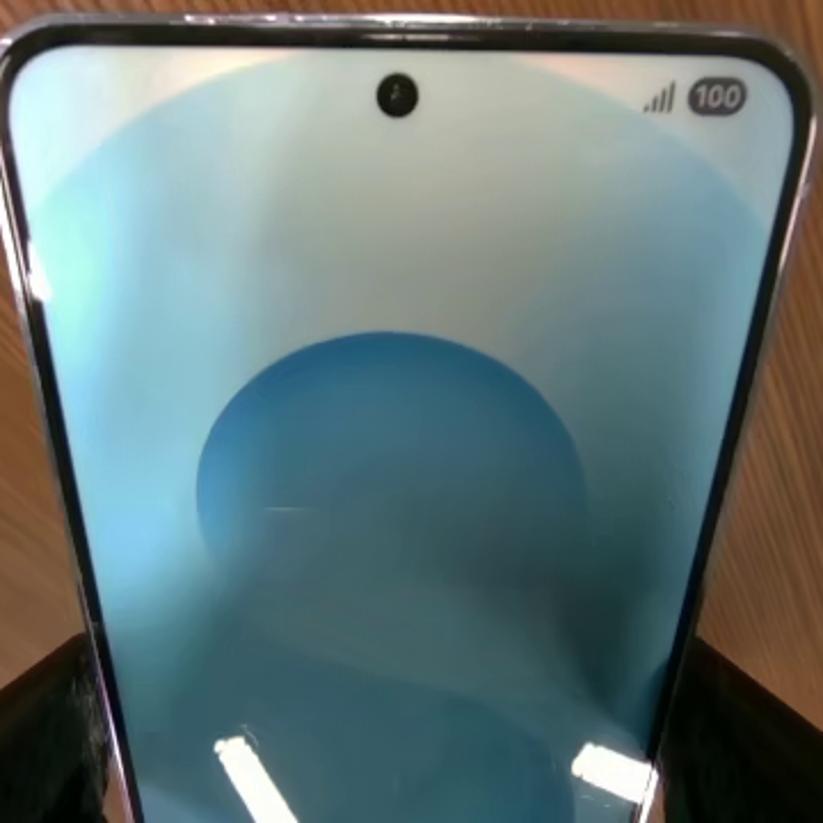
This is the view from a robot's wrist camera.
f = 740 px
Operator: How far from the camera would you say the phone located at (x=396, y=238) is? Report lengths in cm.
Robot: 6.7 centimetres
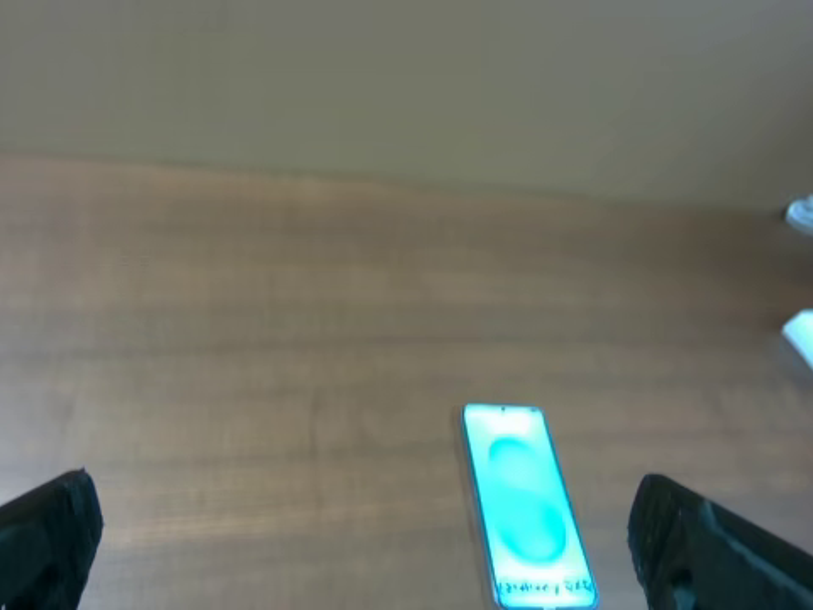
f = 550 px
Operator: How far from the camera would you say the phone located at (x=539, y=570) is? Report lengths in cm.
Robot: 35.6 centimetres
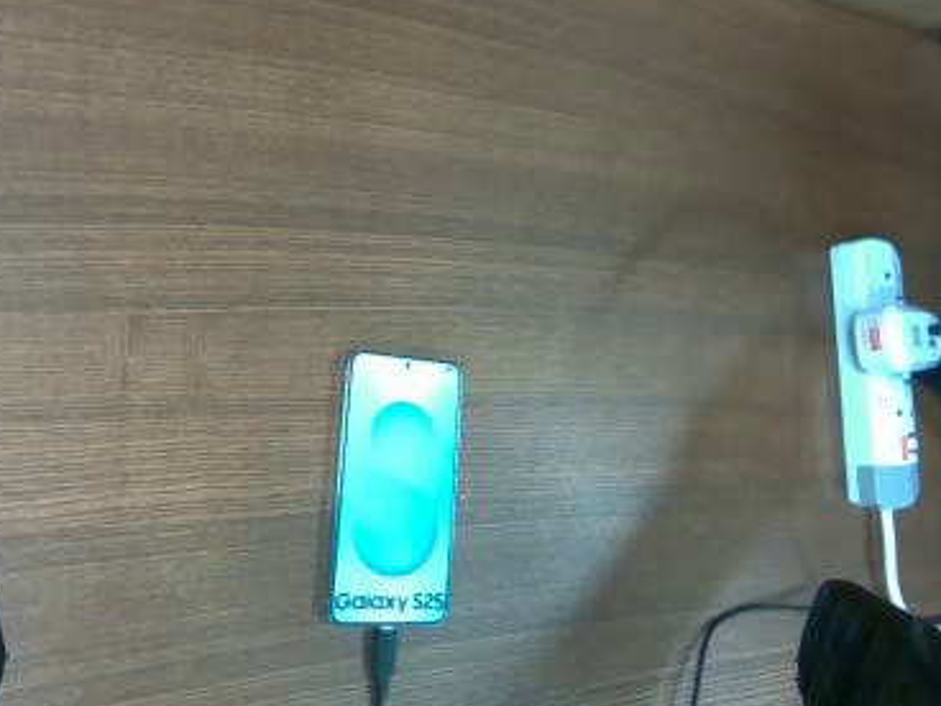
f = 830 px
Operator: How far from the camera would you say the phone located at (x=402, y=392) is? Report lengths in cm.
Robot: 46.3 centimetres
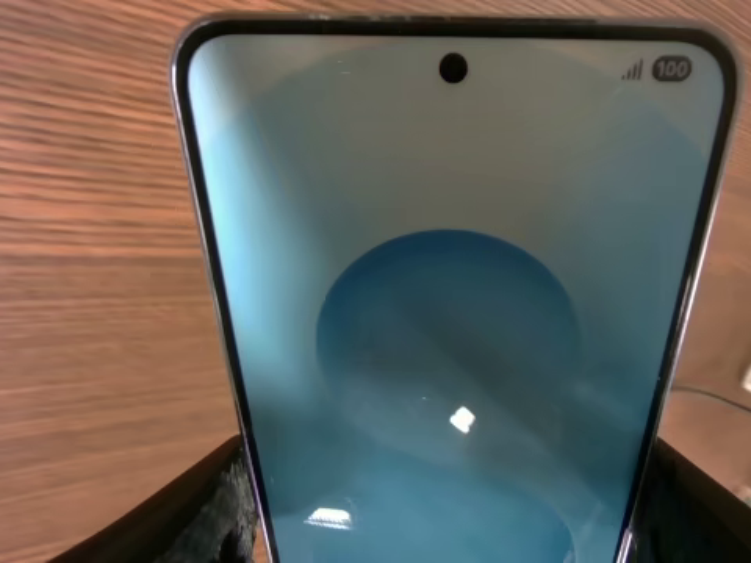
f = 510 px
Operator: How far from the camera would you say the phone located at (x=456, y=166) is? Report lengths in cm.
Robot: 6.7 centimetres
